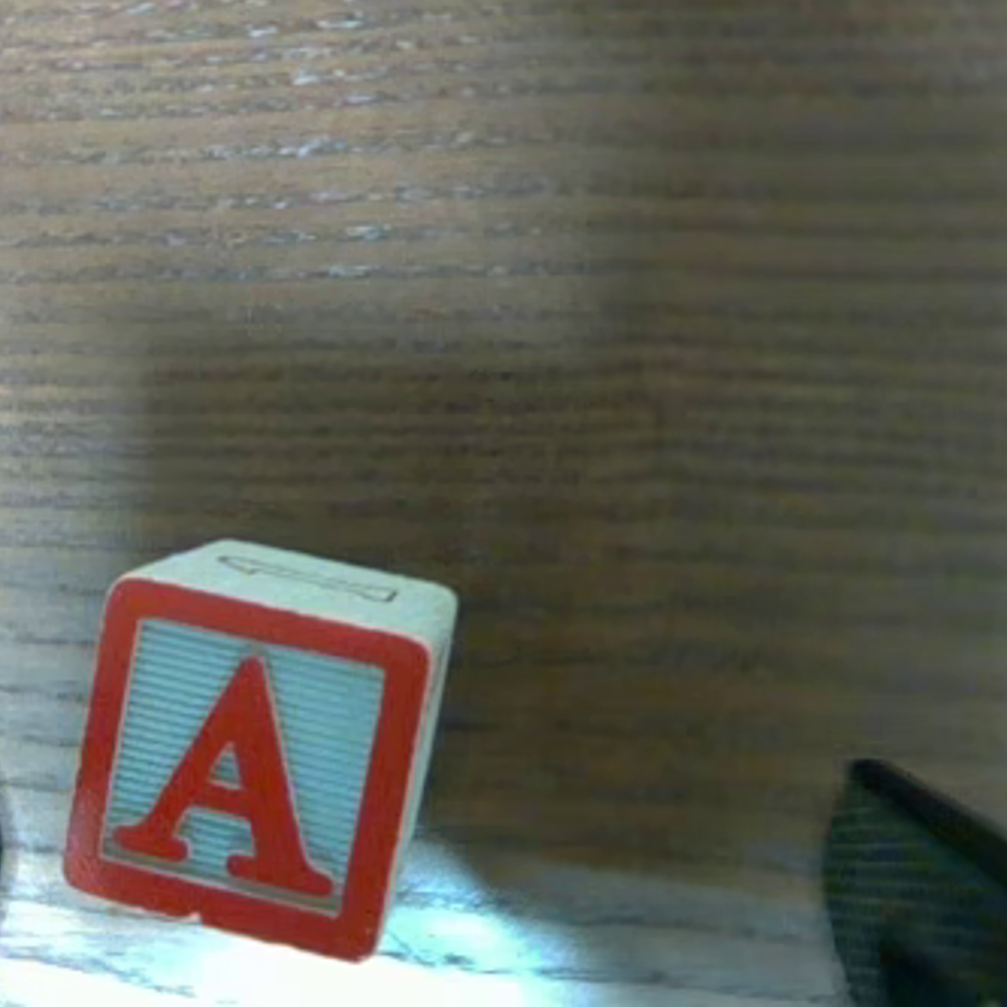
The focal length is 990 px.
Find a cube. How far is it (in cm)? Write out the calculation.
Pixel: (270, 657)
Opposite edges: (90, 706), (421, 777)
Apparent span = √((421 − 90)² + (777 − 706)²) = 339 px
Actual span ≈ 3.0 cm
Distance from the camera = focal length × actual span / apparent span = 990 × 3.0 / 339 = 8.8 cm
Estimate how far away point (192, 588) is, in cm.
8.6
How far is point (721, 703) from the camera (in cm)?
11.1
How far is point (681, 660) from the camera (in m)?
0.111
